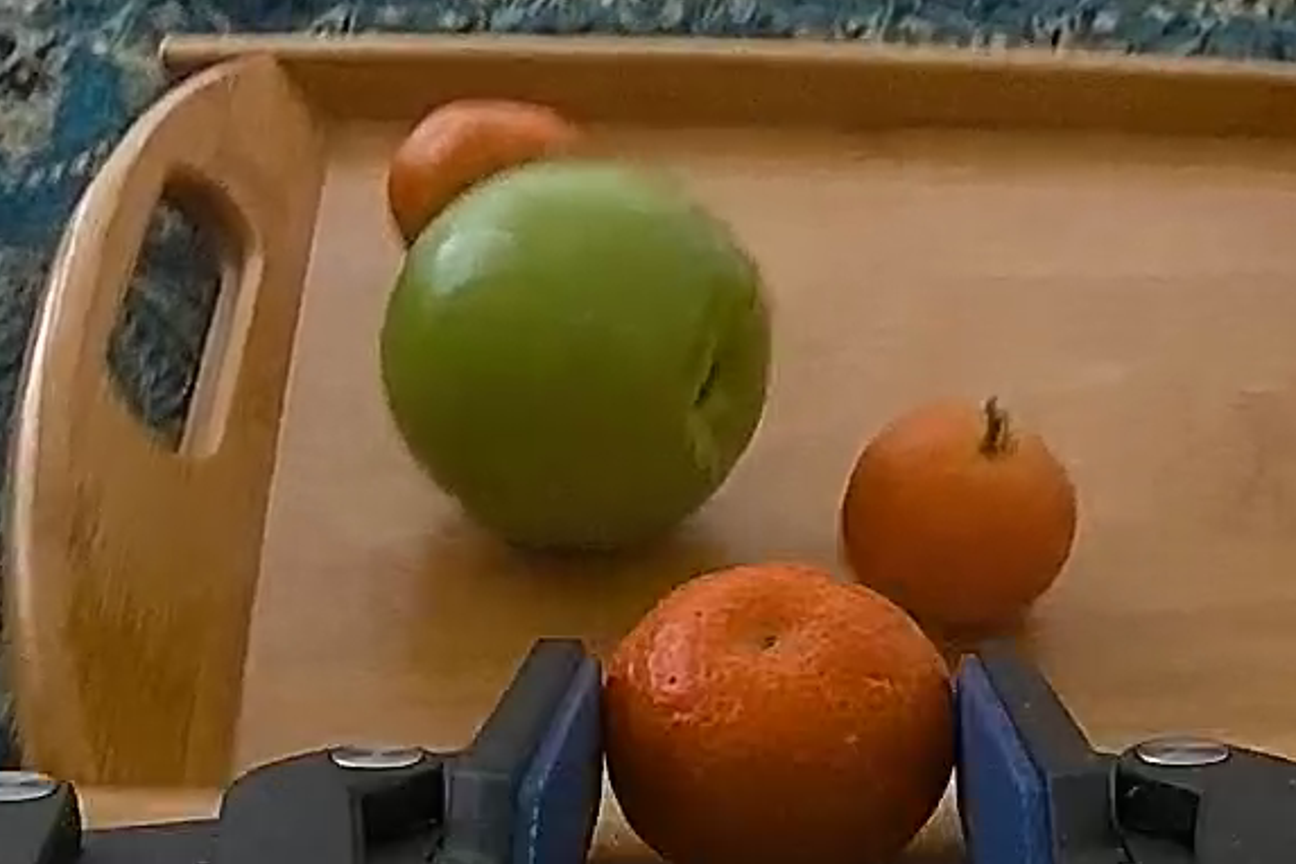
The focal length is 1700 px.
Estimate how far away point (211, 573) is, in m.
0.23
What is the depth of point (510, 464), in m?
0.23
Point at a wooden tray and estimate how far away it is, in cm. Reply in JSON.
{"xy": [1168, 258], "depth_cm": 35.9}
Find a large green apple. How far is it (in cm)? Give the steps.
Position in the image: (577, 340)
Endpoints: (441, 215), (713, 487)
Size in the image = √((713 − 441)² + (487 − 215)²) = 385 px
Physical size ≈ 5.5 cm
Depth = focal length × physical size ÷ size in the image = 1700 × 5.5 ÷ 385 = 24.3 cm
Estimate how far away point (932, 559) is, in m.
0.23
